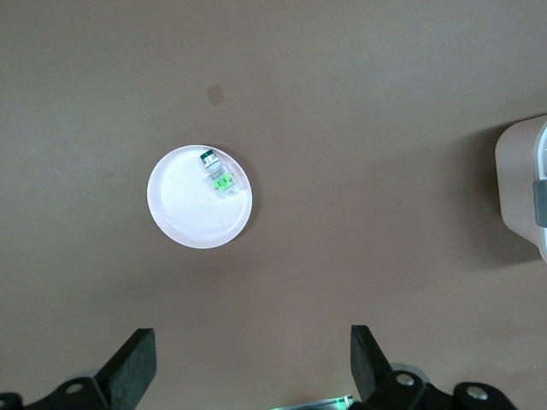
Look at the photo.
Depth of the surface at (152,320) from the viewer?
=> Approximately 658 millimetres
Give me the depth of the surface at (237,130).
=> Approximately 571 millimetres
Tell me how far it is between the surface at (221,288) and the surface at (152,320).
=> Approximately 160 millimetres
